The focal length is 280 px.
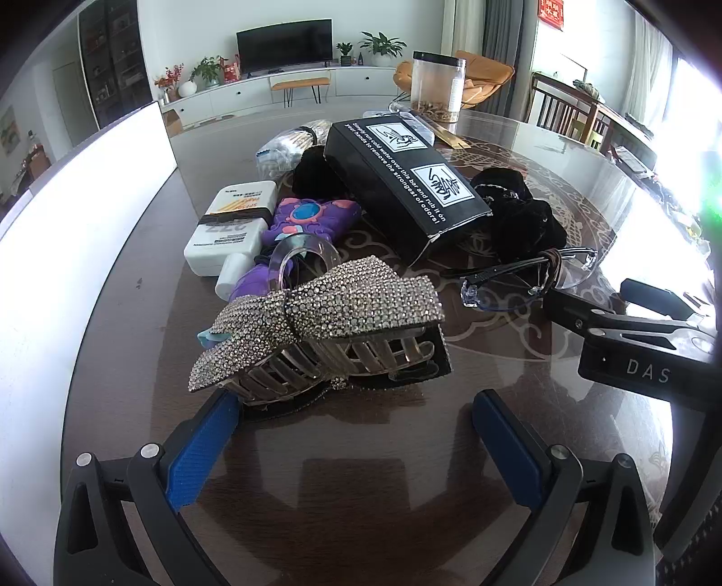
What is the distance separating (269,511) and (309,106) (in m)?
0.551

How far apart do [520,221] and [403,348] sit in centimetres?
12.7

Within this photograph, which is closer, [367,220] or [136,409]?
[136,409]

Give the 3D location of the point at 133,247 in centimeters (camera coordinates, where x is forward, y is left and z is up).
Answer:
(17.8, 19.0, 5.6)

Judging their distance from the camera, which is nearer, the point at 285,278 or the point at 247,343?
the point at 247,343

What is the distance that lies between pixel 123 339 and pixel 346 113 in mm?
424

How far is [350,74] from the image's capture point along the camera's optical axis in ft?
6.044

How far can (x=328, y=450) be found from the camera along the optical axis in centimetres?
10.2

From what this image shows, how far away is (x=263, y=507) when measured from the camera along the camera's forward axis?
0.284 ft

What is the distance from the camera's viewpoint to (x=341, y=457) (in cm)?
10.0

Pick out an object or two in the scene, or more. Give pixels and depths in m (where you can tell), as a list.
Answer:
- black box (406,181): 0.136 m
- white panel (82,225)
- clear ring (302,256)
- purple toy (306,221): 0.150 m
- white bottle (235,225): 0.157 m
- table (362,473): 0.096 m

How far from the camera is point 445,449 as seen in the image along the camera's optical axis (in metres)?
0.101

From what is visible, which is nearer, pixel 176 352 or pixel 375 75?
pixel 176 352

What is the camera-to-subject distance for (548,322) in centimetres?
13.6

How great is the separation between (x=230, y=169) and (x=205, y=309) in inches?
7.44

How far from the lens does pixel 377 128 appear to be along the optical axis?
0.150 meters

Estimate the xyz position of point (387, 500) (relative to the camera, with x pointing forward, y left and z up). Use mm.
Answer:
(90, -13, -73)

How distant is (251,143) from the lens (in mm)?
288
